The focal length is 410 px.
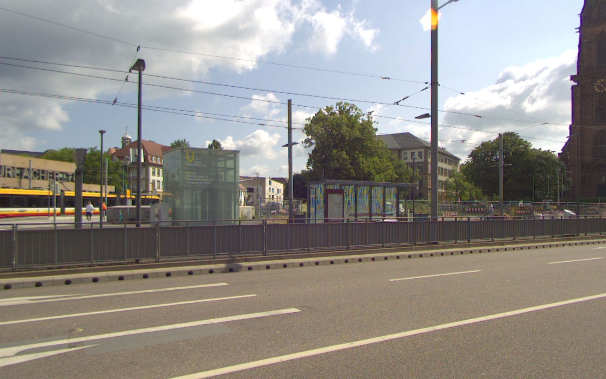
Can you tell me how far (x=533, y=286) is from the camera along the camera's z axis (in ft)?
24.2

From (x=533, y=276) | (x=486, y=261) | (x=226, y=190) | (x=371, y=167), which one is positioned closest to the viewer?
(x=533, y=276)

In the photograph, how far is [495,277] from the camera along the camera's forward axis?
8484 millimetres

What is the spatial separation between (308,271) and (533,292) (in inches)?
175

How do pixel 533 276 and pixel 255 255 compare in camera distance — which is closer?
pixel 533 276

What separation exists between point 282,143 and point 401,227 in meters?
12.2

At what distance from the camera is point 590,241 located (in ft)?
58.1

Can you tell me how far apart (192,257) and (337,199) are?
53.6 ft

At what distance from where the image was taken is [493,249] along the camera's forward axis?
14.6 metres

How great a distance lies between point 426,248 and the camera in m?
13.8

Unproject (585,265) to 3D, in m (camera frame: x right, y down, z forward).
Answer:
(7.03, 1.82, 10.38)

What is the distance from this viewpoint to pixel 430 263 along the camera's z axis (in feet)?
35.3

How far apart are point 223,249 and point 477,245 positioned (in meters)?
9.54

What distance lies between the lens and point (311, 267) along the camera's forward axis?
10023mm

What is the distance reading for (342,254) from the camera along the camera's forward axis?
11976 mm

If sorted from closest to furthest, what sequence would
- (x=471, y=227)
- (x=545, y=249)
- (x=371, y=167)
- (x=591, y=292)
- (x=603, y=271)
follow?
(x=591, y=292)
(x=603, y=271)
(x=545, y=249)
(x=471, y=227)
(x=371, y=167)

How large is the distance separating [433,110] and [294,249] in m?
7.40

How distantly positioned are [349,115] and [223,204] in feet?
196

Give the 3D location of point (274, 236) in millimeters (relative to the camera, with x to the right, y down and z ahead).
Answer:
(-786, 1232, 11198)

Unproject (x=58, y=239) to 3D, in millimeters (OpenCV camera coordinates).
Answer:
(-5232, 1029, 8529)

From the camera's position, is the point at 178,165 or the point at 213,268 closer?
the point at 213,268

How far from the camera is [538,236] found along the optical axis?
1788 centimetres
